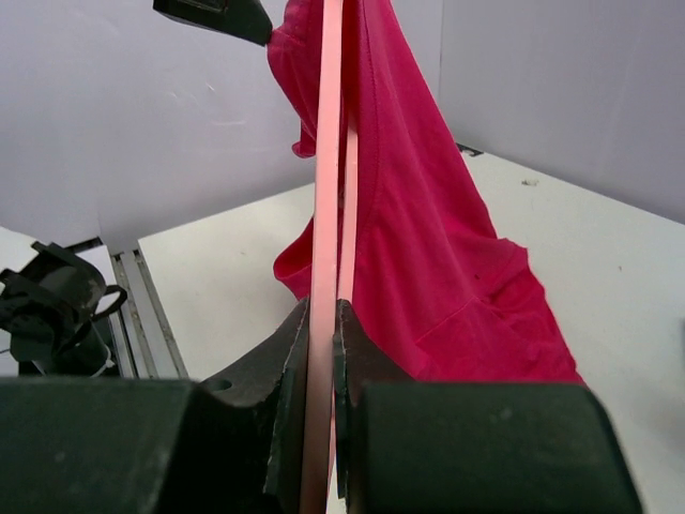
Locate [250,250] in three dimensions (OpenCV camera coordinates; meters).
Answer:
(-0.144, -0.021, 0.657)

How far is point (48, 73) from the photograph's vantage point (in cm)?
57.2

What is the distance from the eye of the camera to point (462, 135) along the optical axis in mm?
947

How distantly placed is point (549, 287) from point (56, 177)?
0.73 metres

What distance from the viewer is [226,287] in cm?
58.4

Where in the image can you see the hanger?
[329,161]

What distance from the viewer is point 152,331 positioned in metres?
0.54

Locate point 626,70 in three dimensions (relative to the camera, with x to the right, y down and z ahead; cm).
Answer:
(42.6, -29.0, 62.2)

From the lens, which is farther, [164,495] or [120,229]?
[120,229]

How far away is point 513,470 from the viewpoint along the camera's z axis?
0.100 ft

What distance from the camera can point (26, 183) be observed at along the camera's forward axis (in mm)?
618

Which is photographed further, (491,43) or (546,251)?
(491,43)

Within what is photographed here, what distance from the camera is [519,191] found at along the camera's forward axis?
74.4cm

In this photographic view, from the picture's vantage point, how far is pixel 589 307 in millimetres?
489

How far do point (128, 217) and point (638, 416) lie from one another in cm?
75.6

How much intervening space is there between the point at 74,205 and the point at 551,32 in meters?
0.83

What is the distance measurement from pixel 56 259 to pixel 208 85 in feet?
1.37

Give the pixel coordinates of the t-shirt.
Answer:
[428, 236]

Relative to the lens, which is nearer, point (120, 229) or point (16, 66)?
point (16, 66)
